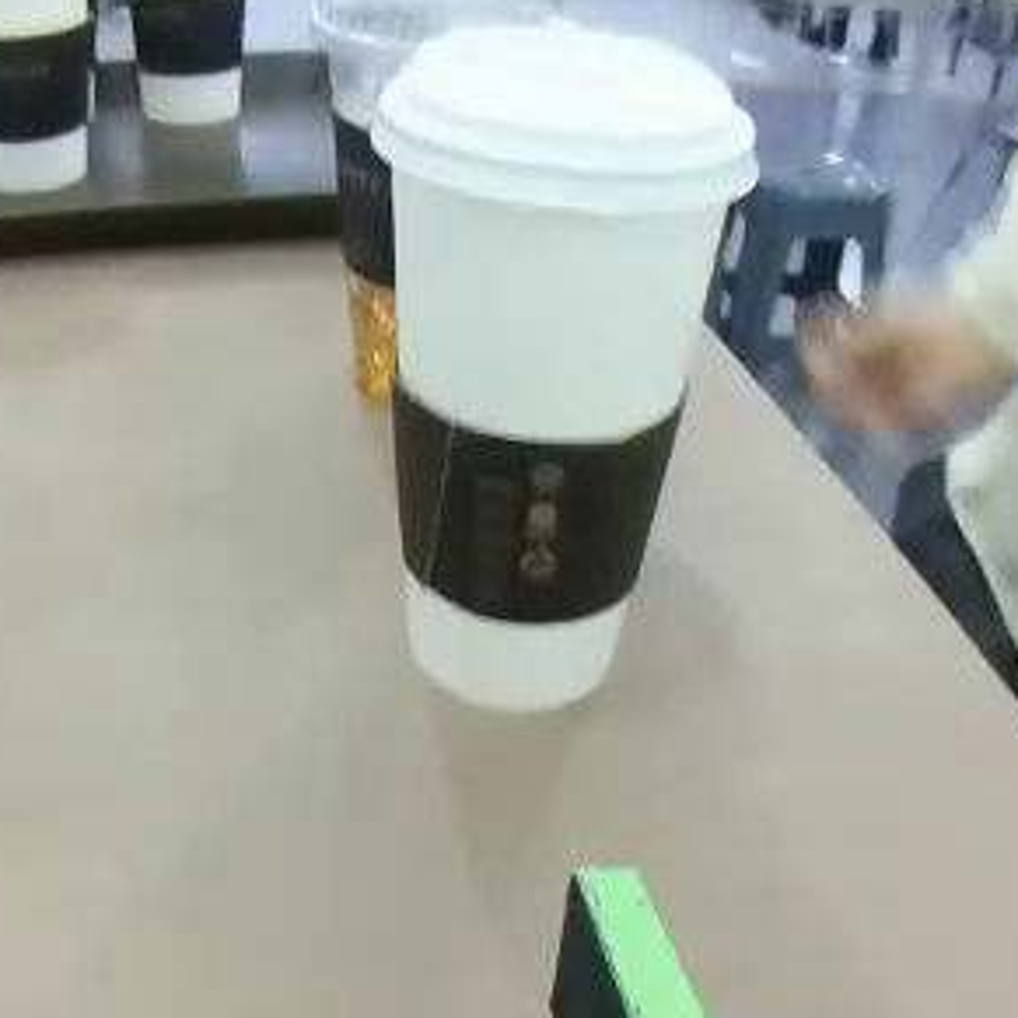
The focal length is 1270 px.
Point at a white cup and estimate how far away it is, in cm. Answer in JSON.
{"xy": [547, 362], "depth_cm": 28.1}
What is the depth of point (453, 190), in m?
0.263
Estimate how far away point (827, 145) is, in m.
3.783
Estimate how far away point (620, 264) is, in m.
0.267
